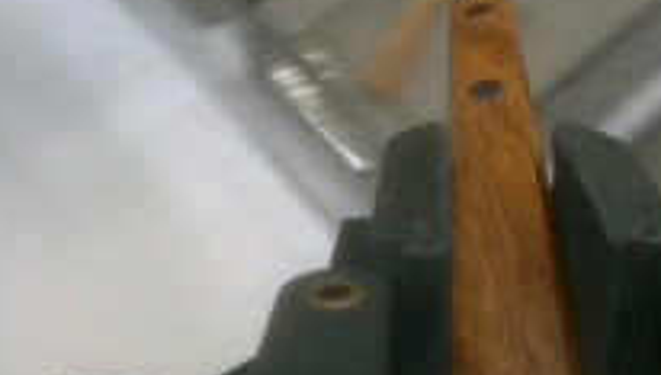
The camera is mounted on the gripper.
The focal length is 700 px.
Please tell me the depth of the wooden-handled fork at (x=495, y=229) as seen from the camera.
0.089 meters
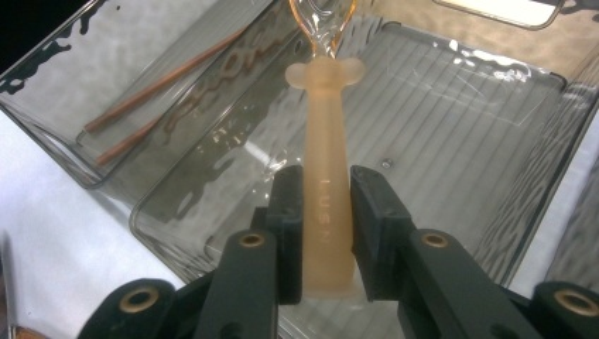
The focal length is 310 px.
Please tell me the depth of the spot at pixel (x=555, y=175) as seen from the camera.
0.128 meters
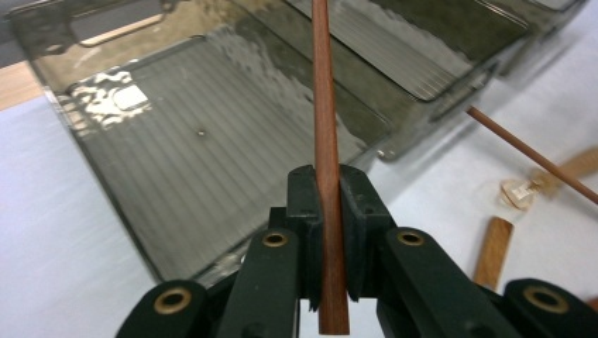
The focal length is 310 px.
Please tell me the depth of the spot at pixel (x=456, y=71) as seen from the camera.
0.327 meters
